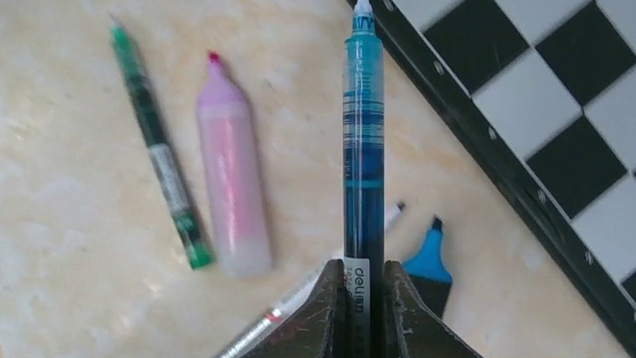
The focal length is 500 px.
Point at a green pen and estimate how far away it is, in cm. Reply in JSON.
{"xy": [127, 54], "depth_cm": 22.5}
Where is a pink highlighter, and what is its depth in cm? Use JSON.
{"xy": [225, 131], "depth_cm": 22.1}
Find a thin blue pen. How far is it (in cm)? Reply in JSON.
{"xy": [364, 47], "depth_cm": 11.4}
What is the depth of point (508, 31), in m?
0.220
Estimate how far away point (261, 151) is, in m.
0.235
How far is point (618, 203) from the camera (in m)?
0.223
